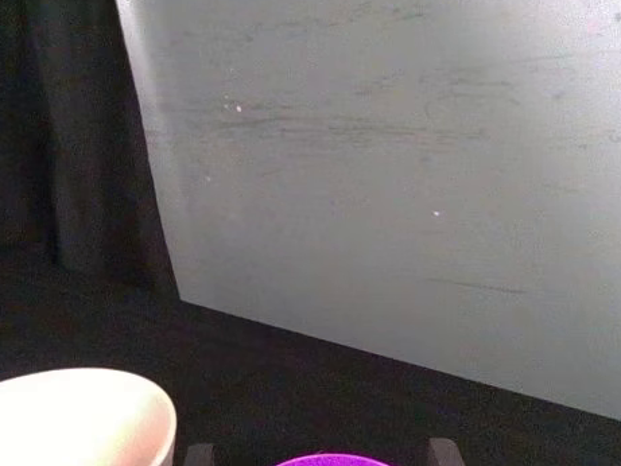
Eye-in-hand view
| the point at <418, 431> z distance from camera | 33 cm. |
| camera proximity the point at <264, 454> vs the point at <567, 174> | The point at <264, 454>. |
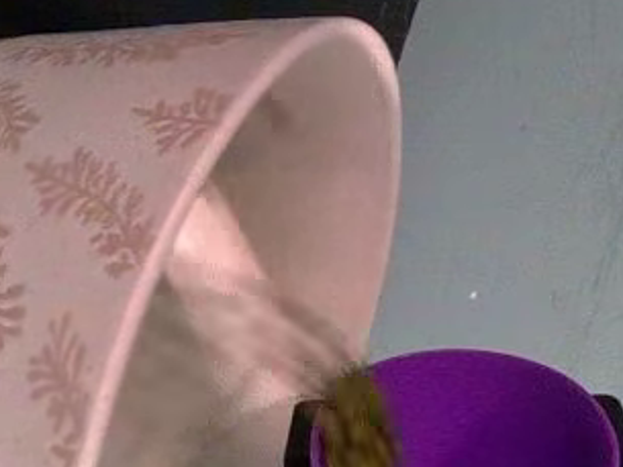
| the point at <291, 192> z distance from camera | 22 cm. |
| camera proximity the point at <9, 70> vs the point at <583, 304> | The point at <9, 70>. |
